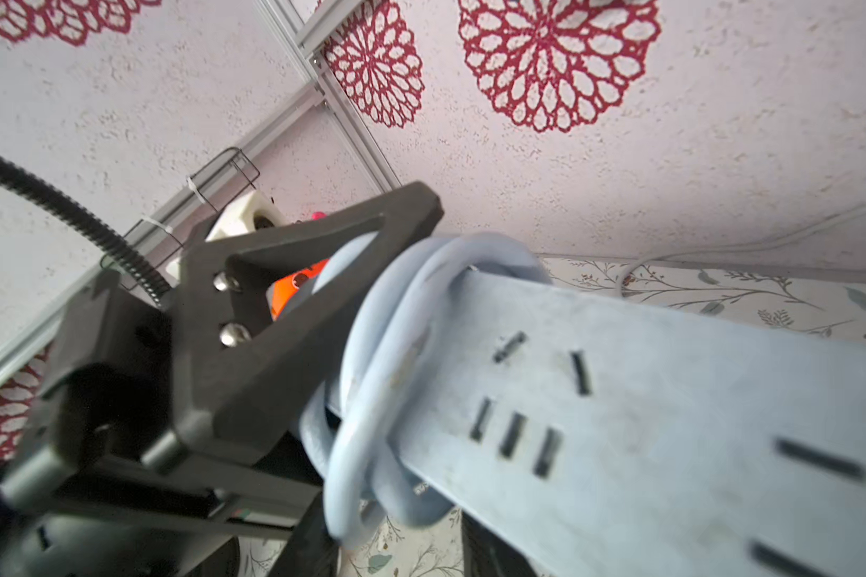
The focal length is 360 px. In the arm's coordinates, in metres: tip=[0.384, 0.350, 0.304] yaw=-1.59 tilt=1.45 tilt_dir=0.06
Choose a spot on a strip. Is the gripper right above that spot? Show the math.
Strip: at (665, 439)
Where the gripper would land: (402, 513)
Offset right in the picture: about 0.060 m
Offset up in the picture: about -0.017 m (measured parallel to the ground, though from here the point appears above the landing spot)
Picture right, in the arm's axes = (cos(yaw), sin(yaw)) = (cos(-1.59), sin(-1.59)) = (-0.019, -1.000)
Picture up, in the arm's axes = (-sin(yaw), cos(yaw)) = (1.000, -0.019)
Move = offset right * picture right + offset up * picture up = 0.060 * (-0.019, -1.000) + (-0.017) * (1.000, -0.019) = (-0.018, -0.060) m
Target = tip + move = (0.384, 0.350) + (-0.018, -0.060) = (0.366, 0.290) m
Length of the move = sqrt((-0.018)^2 + (-0.060)^2) = 0.063 m
Lined up (within 0.02 m)? 0.063 >= 0.02, so no
